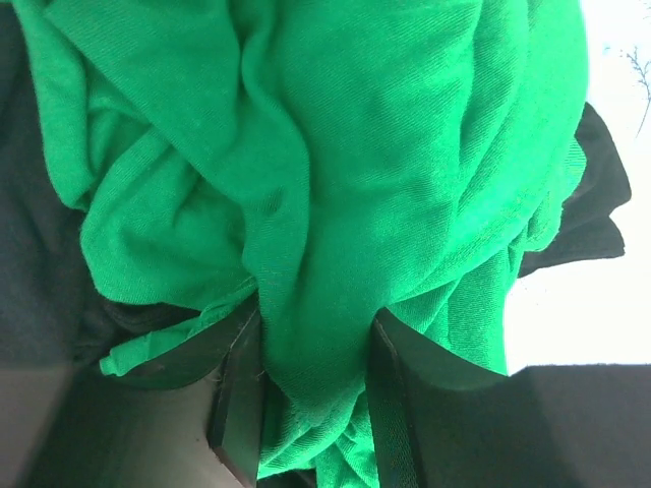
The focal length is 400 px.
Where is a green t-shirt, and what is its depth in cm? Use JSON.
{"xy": [387, 153], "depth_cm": 10.4}
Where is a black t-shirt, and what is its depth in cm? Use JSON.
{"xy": [595, 203], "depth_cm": 17.8}
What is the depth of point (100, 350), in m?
0.154
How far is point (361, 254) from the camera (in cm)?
11.2
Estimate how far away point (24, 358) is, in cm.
14.0
